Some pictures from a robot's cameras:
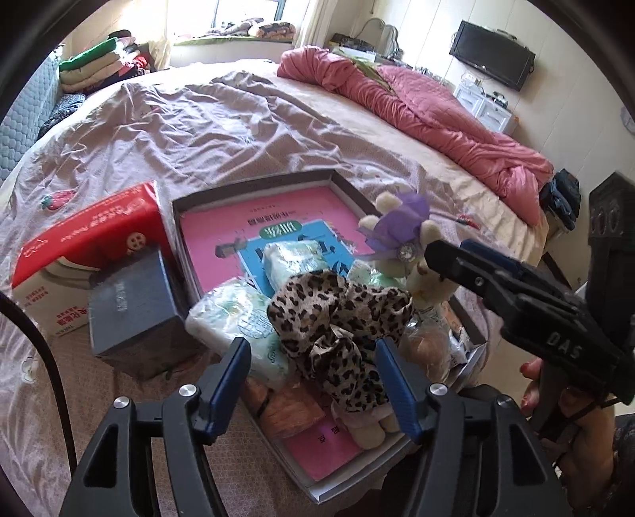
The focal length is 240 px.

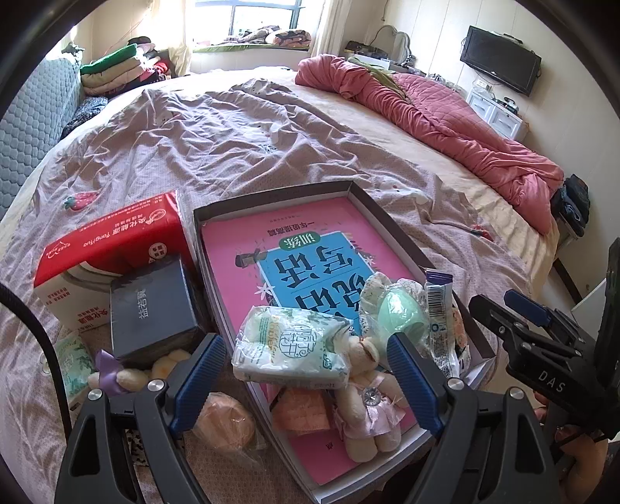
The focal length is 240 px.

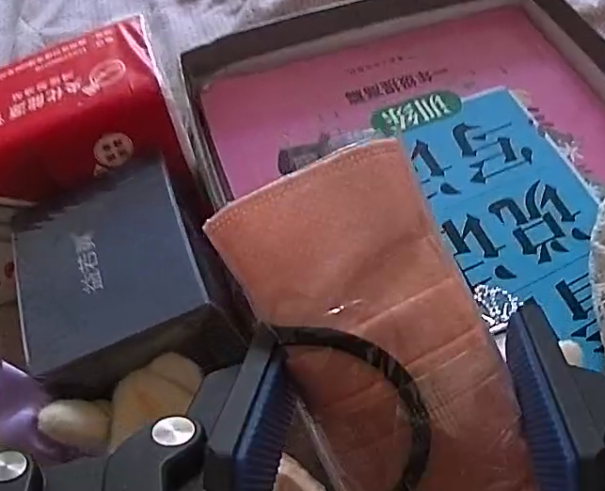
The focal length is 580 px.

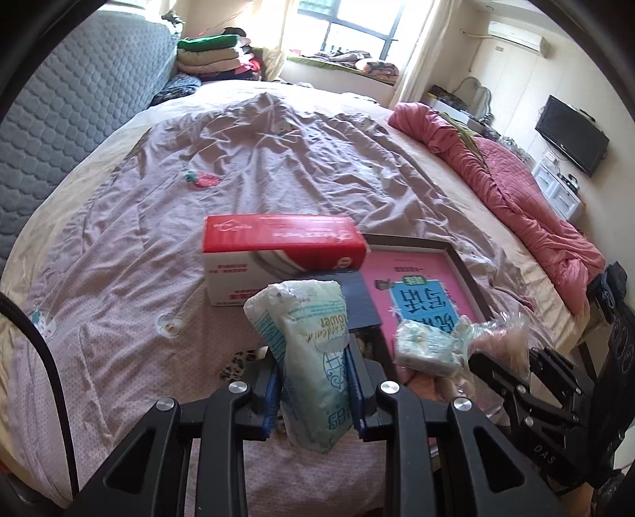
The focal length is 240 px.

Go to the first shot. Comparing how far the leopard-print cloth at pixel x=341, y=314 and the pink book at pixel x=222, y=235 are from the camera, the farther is the pink book.
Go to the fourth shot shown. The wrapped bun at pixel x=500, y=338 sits 13 cm from the camera.
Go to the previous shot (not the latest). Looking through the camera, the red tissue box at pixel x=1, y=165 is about 21 cm away.
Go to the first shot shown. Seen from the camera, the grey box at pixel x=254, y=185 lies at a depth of 28 cm.
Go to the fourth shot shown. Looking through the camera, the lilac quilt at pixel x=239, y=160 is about 48 cm away.
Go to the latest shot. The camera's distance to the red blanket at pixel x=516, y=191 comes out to 67 cm.
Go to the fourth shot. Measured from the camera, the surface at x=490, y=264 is 43 cm away.
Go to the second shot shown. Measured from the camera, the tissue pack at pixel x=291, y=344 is 15 cm away.
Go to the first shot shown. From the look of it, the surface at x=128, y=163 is 30 cm from the camera.
